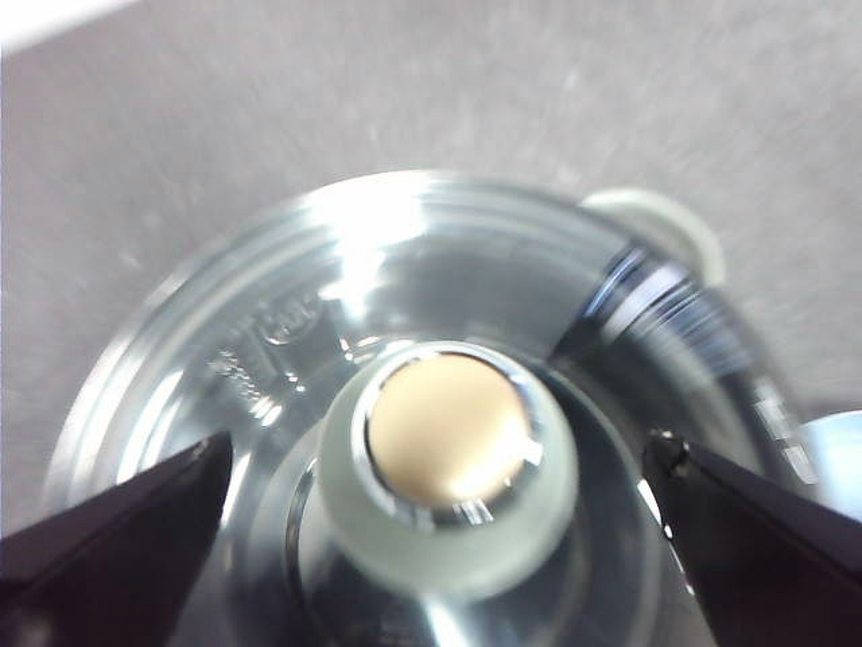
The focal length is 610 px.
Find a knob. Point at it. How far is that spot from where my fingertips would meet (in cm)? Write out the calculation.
Where the fingertips would meet: pixel (440, 448), depth ≈ 13.3 cm
Knob: pixel (451, 465), depth ≈ 14.6 cm
Forward = object depth - fingertip depth = 14.6 - 13.3 = 1.3 cm
Right of the fingertips ≈ 0.3 cm
Down from the fingertips ≈ 0.7 cm
Distance = √(forward² + right² + down²) = √(1.3² + 0.3² + 0.7²) = 1.5 cm
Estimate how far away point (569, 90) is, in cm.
46.4
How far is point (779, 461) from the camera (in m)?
0.210
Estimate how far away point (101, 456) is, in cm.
20.2
